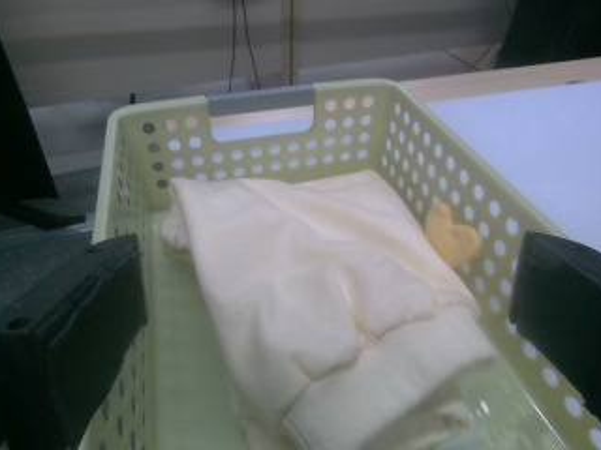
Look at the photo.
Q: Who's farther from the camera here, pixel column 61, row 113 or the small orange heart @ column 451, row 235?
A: pixel column 61, row 113
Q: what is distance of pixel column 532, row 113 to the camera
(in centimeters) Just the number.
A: 45.5
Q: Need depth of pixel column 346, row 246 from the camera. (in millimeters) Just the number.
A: 234
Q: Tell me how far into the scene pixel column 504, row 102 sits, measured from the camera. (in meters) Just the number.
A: 0.470
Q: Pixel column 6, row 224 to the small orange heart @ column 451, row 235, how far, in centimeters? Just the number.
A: 138.4
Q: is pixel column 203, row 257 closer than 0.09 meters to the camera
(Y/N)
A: N
